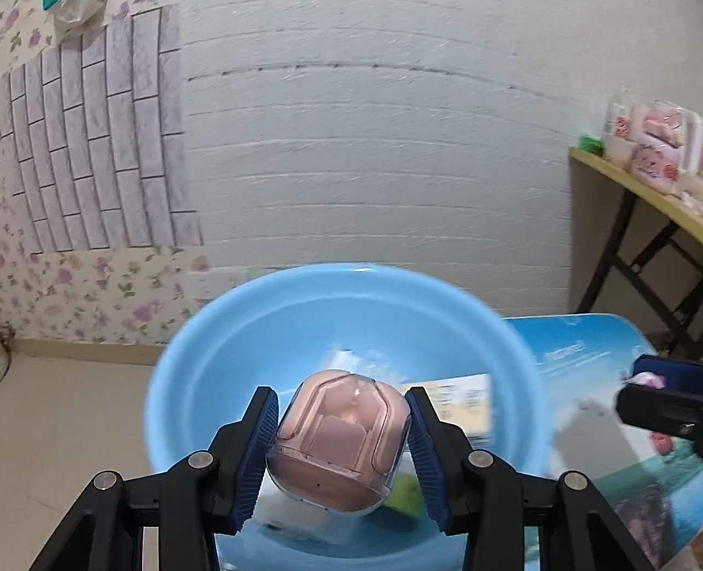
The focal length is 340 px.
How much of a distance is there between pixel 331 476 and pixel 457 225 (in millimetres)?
772

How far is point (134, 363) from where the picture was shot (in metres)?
0.99

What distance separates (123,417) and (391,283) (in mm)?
1031

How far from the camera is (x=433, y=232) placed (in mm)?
790

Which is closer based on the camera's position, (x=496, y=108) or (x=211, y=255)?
(x=496, y=108)

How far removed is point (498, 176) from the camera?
710mm

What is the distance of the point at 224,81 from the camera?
0.56 m

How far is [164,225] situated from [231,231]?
17.7 centimetres

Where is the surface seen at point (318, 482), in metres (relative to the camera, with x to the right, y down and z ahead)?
(-0.009, 0.057, 0.086)

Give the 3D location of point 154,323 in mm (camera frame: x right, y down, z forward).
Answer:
(-606, 107, 899)

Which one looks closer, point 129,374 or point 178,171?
point 178,171

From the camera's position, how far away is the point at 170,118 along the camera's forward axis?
58.3cm

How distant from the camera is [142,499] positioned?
5.7 centimetres

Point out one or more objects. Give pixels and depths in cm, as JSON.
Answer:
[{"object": "pink translucent earbud case", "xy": [339, 449], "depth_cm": 9.0}, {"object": "round blue plastic basin", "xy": [516, 376], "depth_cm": 20.4}]

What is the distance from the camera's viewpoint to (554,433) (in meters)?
0.25

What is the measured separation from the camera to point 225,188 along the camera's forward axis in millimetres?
693

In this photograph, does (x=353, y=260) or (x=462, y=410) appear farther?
(x=353, y=260)

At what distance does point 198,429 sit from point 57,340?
1277mm
